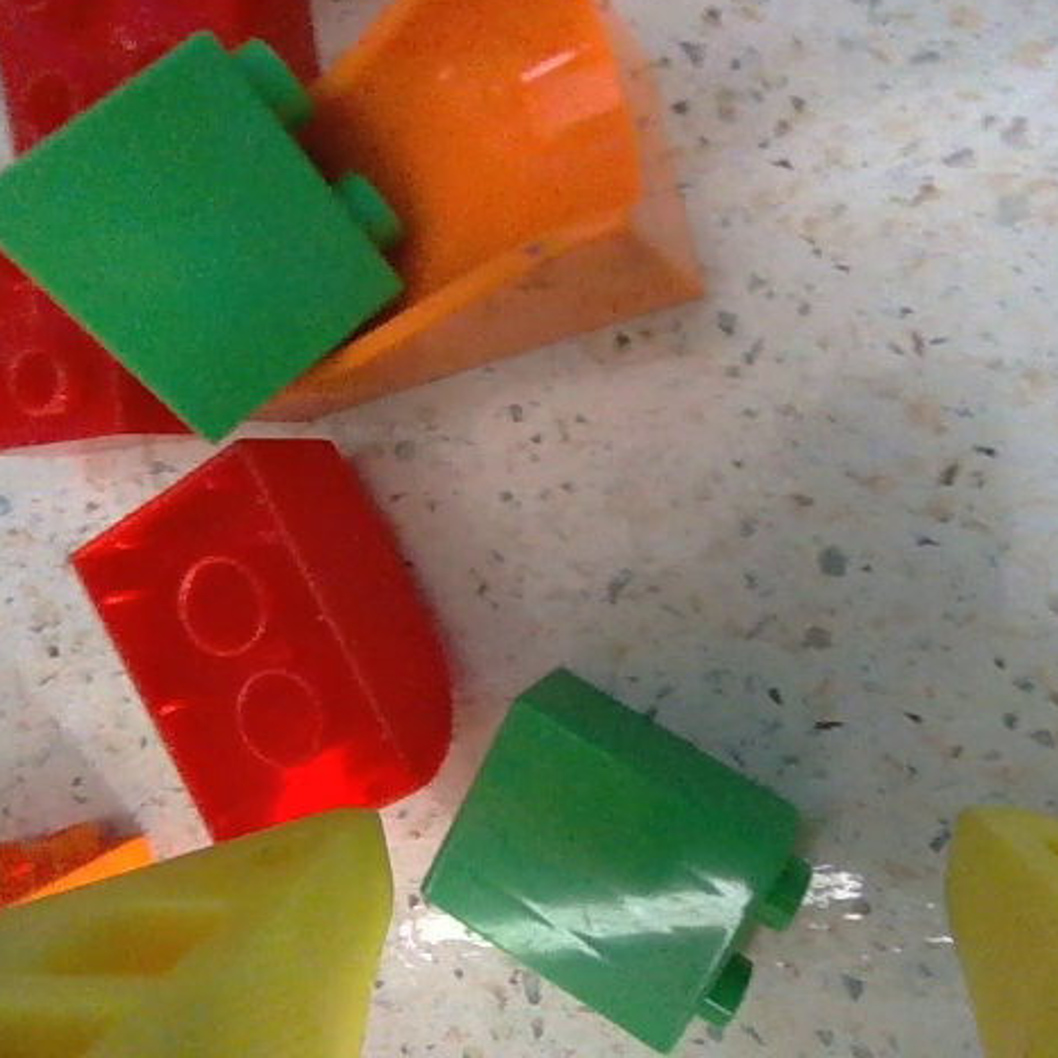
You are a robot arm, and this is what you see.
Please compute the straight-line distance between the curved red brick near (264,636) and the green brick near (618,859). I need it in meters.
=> 0.052m
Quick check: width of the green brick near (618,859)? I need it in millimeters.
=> 39mm
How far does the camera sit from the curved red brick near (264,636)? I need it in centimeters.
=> 11.0cm
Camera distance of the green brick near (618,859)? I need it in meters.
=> 0.109m
